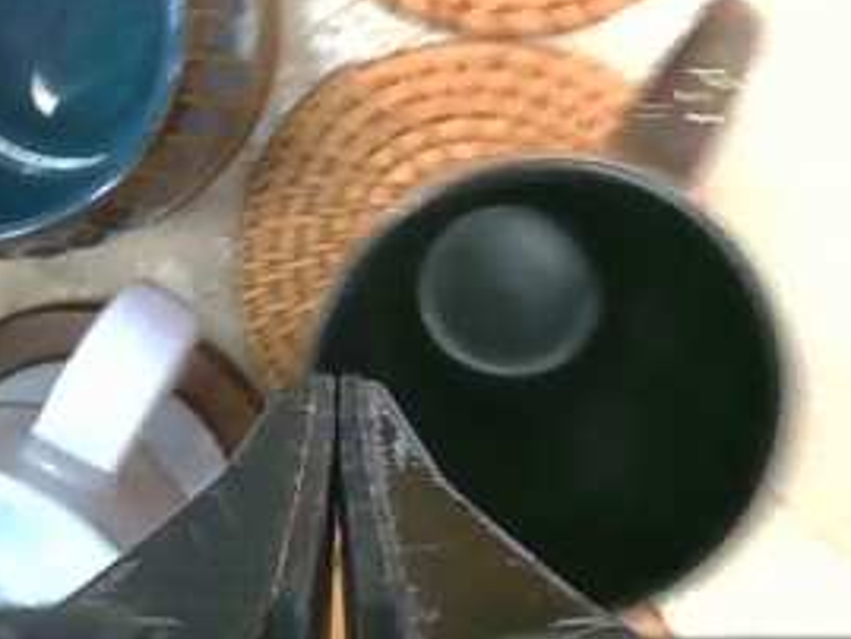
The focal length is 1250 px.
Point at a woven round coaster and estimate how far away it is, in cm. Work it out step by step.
Position in the image: (393, 124)
Edges: (238, 278), (552, 48)
Size in the image = √((552 - 238)² + (278 - 48)²) = 389 px
Real size ≈ 8.0 cm
Distance = focal length × real size / size in the image = 1250 × 8.0 / 389 = 25.7 cm
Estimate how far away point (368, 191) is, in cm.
25.5
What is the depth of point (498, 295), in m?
0.248
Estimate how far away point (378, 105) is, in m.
0.252
